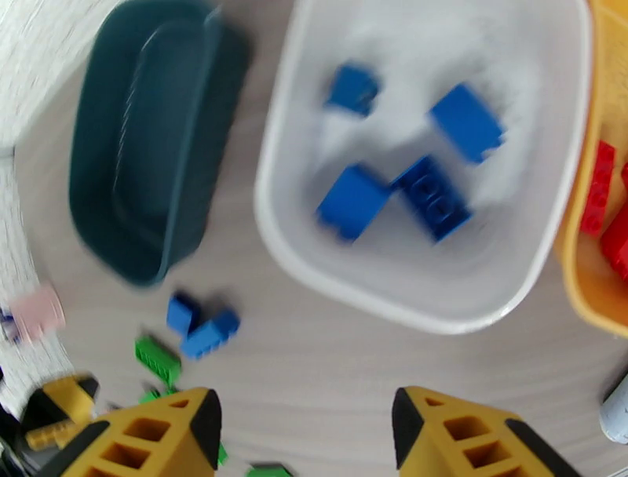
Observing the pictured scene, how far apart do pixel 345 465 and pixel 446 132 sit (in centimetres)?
34.9

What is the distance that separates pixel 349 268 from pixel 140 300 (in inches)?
11.23

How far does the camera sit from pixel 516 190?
7.21 inches

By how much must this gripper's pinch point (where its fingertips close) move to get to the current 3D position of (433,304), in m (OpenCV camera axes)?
(0.065, -0.015, 0.080)

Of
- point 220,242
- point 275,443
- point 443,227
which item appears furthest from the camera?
point 275,443

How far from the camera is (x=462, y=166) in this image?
0.20 metres

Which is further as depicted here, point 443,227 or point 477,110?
point 443,227

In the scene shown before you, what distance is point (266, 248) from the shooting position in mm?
268

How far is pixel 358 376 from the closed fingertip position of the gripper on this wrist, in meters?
0.20

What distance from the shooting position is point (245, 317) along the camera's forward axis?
0.30m

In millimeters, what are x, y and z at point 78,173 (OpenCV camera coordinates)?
(-235, -70, 266)

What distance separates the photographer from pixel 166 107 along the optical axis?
0.27 m

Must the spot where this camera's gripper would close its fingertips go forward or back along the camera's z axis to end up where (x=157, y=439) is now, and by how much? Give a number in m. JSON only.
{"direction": "back", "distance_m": 0.020}

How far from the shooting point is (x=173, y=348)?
13.97 inches

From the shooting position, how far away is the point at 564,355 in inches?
7.68

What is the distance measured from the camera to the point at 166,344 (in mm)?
357

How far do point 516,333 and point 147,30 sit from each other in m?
0.42

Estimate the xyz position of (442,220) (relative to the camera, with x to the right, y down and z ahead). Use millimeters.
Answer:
(79, -14, 188)

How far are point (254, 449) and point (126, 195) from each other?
13.54 inches

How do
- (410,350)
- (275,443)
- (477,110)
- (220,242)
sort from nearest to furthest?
(477,110), (410,350), (220,242), (275,443)

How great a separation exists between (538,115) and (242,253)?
0.835 feet

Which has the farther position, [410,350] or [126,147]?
[126,147]

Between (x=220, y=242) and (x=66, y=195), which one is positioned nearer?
(x=220, y=242)

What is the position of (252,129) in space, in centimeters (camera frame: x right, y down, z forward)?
(-4.5, -8.8, 24.5)

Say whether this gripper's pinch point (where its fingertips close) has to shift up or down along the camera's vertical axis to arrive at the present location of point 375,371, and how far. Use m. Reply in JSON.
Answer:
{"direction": "down", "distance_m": 0.060}

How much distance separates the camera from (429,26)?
175 millimetres

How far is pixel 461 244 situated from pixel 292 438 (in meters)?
0.28
